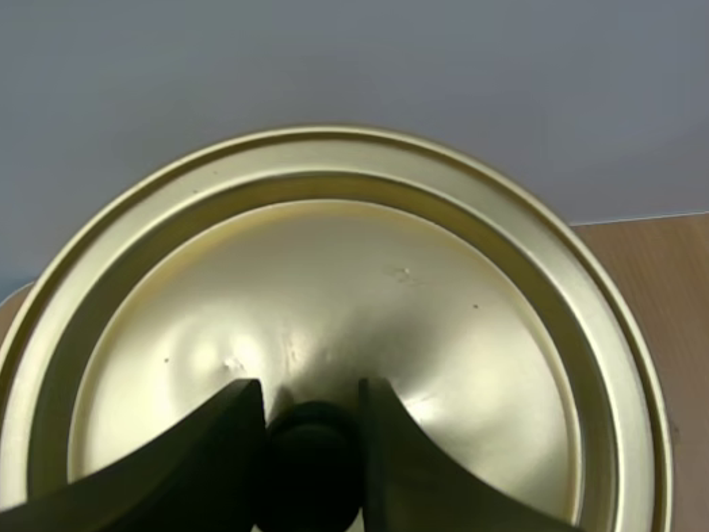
Query: What is the distance between the camera and the lid at pixel [330, 270], in centimeters? Roughly is fine.
Result: 16 cm
Query: Relative to the camera, is the point at [674, 48] farther off than the point at [633, 140]? (yes/no)
Result: no
Query: Depth of the point at [219, 122] from the viewer, in centimeters? Roughly is fine.
Result: 20 cm
